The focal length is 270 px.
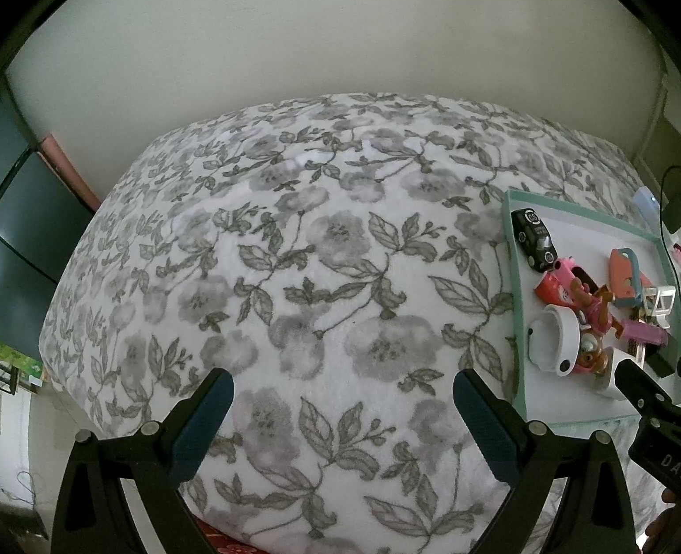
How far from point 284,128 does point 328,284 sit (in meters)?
0.33

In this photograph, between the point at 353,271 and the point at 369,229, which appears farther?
the point at 369,229

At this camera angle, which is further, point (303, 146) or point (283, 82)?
point (283, 82)

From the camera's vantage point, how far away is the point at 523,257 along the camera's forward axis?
0.736ft

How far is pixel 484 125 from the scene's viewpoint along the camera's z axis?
347 mm

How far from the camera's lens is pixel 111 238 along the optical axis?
1.275 feet

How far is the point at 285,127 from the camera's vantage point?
0.42m

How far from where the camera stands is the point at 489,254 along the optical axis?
237 millimetres

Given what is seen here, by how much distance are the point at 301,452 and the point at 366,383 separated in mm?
77

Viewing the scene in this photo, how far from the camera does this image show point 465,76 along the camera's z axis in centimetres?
38.1

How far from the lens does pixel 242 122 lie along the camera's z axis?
481mm

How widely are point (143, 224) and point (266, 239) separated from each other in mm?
276

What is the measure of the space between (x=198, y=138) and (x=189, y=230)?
32.3 centimetres

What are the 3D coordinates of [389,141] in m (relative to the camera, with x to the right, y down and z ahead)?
(0.068, -0.190, 0.343)

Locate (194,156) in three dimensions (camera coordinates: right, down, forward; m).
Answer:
(-0.294, -0.247, 0.453)

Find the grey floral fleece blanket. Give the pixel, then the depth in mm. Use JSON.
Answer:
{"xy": [299, 256], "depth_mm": 272}

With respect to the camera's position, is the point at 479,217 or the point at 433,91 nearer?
the point at 479,217

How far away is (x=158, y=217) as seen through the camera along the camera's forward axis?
1.215 ft
